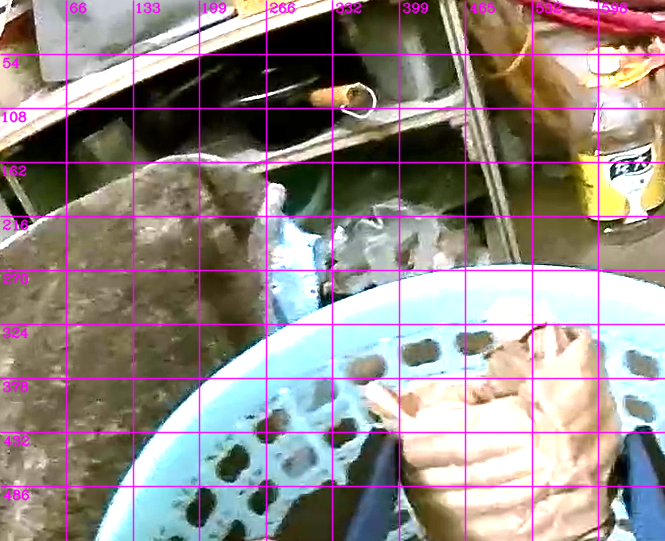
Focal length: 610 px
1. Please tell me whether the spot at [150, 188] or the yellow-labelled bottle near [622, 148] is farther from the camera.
Looking at the spot at [150, 188] and the yellow-labelled bottle near [622, 148], the one further back is the yellow-labelled bottle near [622, 148].
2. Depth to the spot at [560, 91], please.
The spot at [560, 91] sits 994 mm from the camera.
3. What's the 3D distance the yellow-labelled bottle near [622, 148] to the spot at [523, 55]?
The distance from the yellow-labelled bottle near [622, 148] to the spot at [523, 55] is 232 mm.
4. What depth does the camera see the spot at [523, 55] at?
The spot at [523, 55] lies at roughly 950 mm from the camera.
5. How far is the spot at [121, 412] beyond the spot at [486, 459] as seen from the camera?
Seen from the camera, the spot at [121, 412] lies further off than the spot at [486, 459] by about 161 mm.
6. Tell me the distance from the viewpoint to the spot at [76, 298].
The camera is separated from the spot at [76, 298] by 374 mm.
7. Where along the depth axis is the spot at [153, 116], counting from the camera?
By my estimate, the spot at [153, 116] is 983 mm from the camera.
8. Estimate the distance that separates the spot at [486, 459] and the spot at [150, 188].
The distance from the spot at [486, 459] to the spot at [150, 188] is 414 mm.
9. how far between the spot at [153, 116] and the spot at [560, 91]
As the crow flies, the spot at [153, 116] to the spot at [560, 91] is 711 mm.
